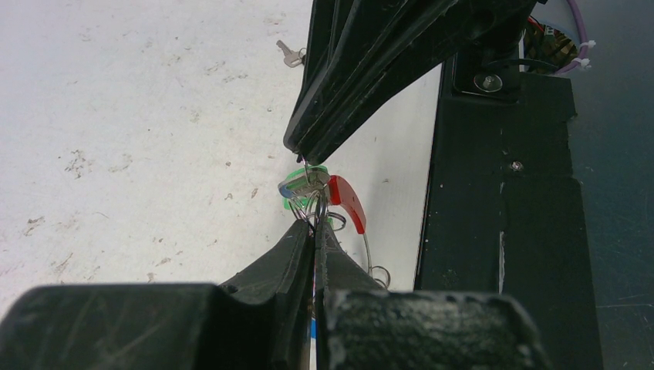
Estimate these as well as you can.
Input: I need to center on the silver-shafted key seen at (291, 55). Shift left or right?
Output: left
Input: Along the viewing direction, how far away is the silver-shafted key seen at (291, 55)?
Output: 404 millimeters
